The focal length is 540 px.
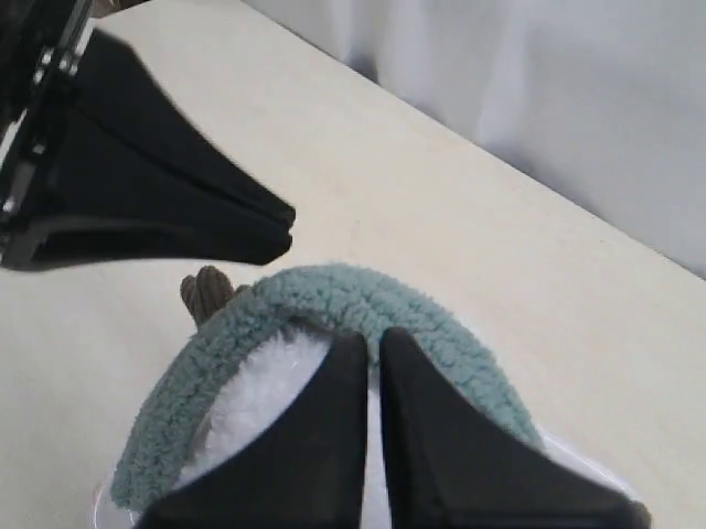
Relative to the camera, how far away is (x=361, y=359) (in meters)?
0.10

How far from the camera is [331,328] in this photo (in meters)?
0.16

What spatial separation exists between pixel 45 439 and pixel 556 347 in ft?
1.08

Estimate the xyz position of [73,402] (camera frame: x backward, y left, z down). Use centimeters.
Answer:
(-33.7, 17.1, 9.8)

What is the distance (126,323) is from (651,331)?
36.9cm

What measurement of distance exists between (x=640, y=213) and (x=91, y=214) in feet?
1.38

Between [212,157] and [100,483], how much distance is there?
0.814ft

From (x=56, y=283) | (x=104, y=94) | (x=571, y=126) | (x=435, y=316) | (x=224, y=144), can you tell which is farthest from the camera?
(x=224, y=144)

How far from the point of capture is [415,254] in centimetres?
42.7

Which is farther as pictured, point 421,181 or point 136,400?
point 421,181

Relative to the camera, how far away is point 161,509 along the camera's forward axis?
0.178 ft

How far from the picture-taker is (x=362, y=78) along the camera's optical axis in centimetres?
57.1

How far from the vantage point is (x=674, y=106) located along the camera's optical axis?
0.38 m

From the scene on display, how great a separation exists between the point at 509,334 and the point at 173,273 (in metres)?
0.25

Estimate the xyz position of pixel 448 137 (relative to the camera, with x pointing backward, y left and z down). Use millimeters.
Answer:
(-518, -91, -101)

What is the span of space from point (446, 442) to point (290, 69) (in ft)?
1.81

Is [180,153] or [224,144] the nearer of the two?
[180,153]

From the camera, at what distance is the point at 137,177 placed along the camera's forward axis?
0.14 meters

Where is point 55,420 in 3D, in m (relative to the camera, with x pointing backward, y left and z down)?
(-0.330, 0.178, 0.107)

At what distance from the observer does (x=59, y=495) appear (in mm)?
304

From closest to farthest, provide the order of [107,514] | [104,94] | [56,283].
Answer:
[104,94], [107,514], [56,283]

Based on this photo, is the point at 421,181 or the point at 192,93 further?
the point at 192,93

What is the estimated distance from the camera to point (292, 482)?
61 mm
